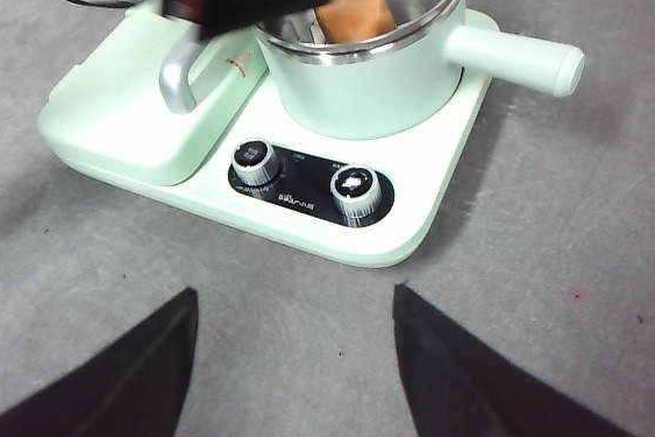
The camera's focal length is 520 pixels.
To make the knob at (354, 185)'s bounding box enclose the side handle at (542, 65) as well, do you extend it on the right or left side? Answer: right
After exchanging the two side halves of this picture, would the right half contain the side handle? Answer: no
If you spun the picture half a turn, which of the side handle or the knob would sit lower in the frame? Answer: the side handle
